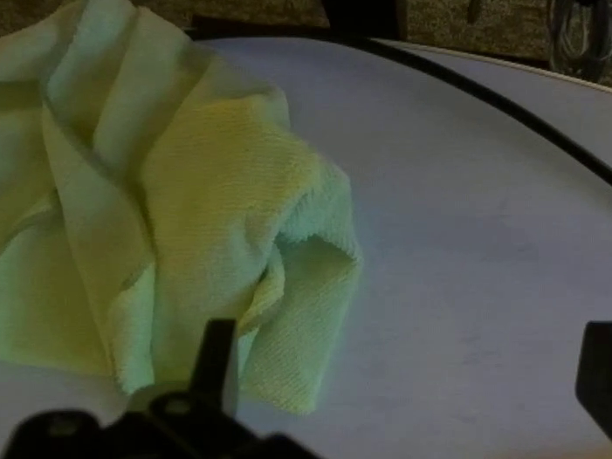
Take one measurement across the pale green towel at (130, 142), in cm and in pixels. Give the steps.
Physical span ≈ 19.0 cm
Edges: (73, 370), (161, 19)
Apparent span = √((161 − 73)² + (370 − 19)²) = 362 px
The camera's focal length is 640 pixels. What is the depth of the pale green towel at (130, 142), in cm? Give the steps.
Distance = focal length × physical span / apparent span = 640 × 19.0 / 362 = 33.6 cm
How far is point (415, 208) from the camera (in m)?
0.309
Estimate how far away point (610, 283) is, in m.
0.291
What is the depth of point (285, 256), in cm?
32.1
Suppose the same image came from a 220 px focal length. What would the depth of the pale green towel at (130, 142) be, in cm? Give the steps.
Distance = focal length × physical span / apparent span = 220 × 19.0 / 362 = 11.5 cm
